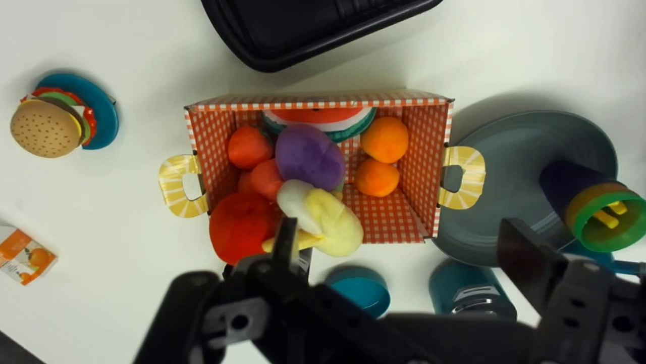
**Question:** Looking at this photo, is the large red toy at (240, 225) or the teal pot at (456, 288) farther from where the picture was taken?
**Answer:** The teal pot.

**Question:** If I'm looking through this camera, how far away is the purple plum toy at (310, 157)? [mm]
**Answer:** 372 mm.

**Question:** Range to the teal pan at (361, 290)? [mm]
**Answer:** 620 mm.

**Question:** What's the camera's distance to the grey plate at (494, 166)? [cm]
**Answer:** 50.0 cm.

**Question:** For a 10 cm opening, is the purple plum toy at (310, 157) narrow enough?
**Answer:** Yes.

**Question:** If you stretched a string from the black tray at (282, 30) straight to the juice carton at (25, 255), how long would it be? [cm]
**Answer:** 48.6 cm.

